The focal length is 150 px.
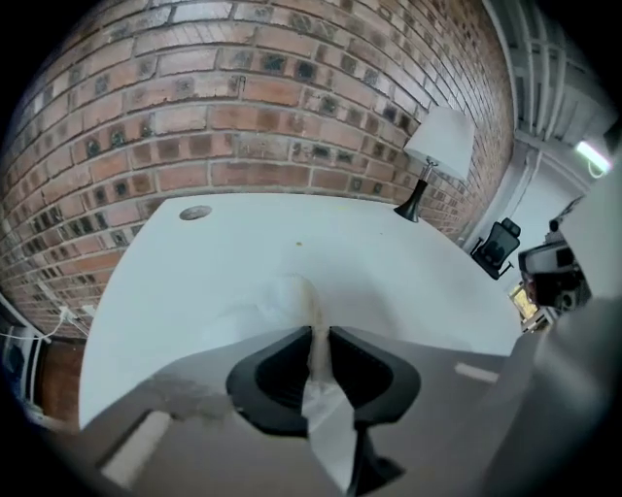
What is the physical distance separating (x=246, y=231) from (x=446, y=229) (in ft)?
5.197

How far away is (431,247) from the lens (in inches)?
12.53

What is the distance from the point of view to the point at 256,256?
0.171 m

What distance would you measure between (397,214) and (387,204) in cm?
8.6

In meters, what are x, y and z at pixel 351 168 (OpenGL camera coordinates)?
(0.103, 0.249, -0.385)

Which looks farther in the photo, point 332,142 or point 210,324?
point 332,142

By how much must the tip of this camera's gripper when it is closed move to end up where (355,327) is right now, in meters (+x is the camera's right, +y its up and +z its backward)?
(0.029, -0.017, -0.018)

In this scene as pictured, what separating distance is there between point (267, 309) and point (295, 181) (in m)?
0.328

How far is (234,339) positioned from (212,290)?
0.168ft

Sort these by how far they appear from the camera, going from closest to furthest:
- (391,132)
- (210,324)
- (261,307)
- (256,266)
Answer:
(210,324)
(261,307)
(256,266)
(391,132)

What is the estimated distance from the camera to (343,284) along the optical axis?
0.548 ft

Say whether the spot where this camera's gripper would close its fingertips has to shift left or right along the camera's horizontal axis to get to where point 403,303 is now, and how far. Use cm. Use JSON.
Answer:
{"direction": "right", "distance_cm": 10.2}

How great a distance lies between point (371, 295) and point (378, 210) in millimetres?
346

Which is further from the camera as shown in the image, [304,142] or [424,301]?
[304,142]

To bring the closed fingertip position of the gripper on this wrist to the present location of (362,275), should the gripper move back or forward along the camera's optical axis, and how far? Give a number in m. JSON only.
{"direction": "forward", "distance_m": 0.077}

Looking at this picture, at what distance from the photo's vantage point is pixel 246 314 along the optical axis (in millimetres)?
124

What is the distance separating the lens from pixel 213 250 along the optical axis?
16.1 centimetres

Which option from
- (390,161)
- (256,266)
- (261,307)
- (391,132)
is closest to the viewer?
(261,307)

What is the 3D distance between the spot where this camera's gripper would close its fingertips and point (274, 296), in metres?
0.054

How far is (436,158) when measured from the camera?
0.892ft

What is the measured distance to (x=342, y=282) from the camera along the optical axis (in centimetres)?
16.9

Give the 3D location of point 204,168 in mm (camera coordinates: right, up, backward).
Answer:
(-236, 182, -242)

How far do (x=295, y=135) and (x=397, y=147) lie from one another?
1.119 feet

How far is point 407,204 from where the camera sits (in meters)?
0.441

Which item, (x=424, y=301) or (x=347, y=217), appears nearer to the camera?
(x=424, y=301)

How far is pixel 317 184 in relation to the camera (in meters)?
0.381

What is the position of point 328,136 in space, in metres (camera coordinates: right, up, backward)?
(0.030, 0.288, -0.302)
